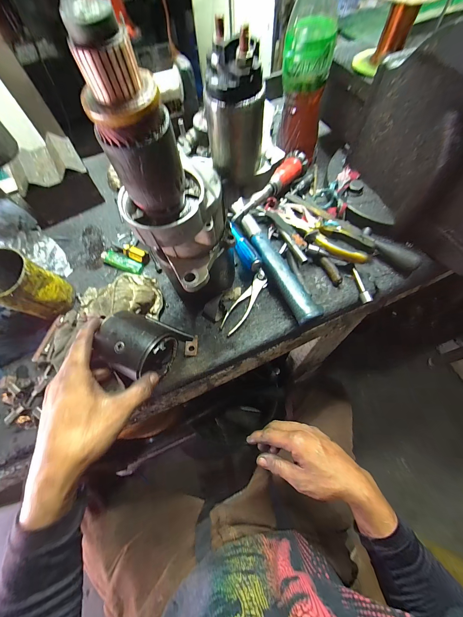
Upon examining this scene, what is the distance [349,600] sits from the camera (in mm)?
253

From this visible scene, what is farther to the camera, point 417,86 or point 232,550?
point 232,550

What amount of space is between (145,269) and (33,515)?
0.34m

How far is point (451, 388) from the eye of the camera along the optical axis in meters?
1.18

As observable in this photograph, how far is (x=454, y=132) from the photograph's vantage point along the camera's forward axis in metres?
0.29

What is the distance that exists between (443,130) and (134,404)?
0.48 meters

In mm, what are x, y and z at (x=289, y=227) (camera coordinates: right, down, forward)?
(98, -138, 413)

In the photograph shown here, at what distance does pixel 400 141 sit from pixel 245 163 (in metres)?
0.27

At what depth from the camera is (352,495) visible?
29.5cm

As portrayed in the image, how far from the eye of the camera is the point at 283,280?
37.6 cm

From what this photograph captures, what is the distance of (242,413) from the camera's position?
0.81 m

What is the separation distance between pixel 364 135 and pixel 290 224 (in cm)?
18.7

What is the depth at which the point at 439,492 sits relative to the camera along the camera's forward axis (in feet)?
2.94

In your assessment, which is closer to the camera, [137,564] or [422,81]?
[422,81]

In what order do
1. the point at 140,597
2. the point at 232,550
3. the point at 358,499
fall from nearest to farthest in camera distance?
the point at 358,499 < the point at 232,550 < the point at 140,597

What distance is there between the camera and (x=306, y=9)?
0.34m

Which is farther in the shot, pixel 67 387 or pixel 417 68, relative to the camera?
pixel 417 68

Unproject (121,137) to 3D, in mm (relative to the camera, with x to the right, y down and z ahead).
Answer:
(-71, -111, 157)

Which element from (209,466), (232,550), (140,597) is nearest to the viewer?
(232,550)

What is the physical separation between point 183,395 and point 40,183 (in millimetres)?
449

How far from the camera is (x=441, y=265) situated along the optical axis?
39.8cm

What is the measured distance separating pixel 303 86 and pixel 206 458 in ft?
3.92

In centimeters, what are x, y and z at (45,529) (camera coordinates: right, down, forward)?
(-16.5, 19.7, 21.5)
